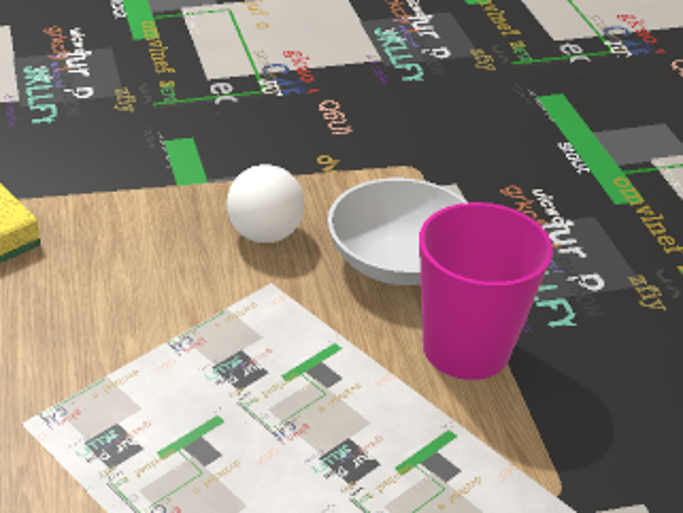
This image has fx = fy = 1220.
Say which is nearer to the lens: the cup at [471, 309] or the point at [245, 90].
the cup at [471, 309]

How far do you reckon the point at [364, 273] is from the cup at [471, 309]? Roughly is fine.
118 mm

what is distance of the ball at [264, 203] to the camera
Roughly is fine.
859 mm

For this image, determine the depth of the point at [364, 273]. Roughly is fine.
849 mm

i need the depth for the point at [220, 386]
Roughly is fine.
781 mm

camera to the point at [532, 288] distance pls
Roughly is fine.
752 mm

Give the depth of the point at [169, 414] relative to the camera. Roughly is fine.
759 mm

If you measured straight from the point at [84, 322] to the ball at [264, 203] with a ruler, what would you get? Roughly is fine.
152 mm

